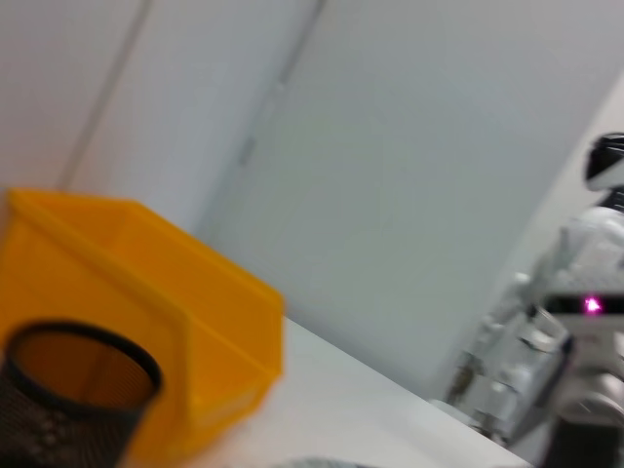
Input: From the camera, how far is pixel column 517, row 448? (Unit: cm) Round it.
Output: 210 centimetres.
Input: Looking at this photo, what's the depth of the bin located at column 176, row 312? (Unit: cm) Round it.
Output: 38 centimetres.
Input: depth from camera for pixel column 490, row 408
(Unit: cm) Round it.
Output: 196 centimetres.
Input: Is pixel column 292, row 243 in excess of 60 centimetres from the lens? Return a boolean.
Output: True
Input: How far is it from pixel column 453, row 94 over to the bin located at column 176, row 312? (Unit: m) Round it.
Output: 0.55 metres.
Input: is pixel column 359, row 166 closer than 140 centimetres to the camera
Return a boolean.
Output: True
